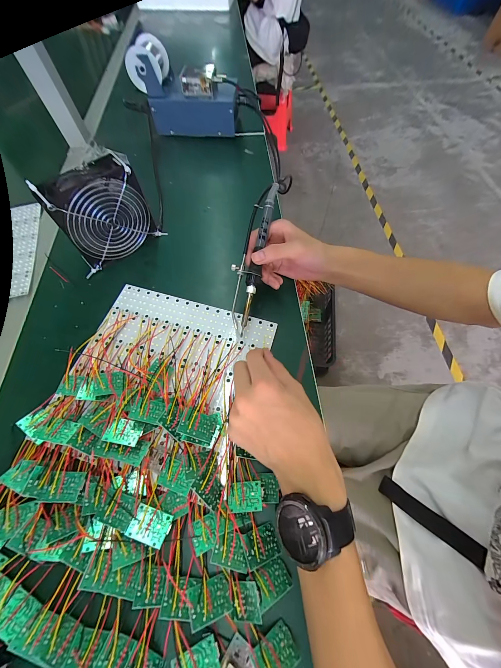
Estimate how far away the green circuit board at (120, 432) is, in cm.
26.6
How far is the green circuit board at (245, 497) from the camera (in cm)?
24.9
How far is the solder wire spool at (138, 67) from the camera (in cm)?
48.8
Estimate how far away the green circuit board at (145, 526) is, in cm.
23.2
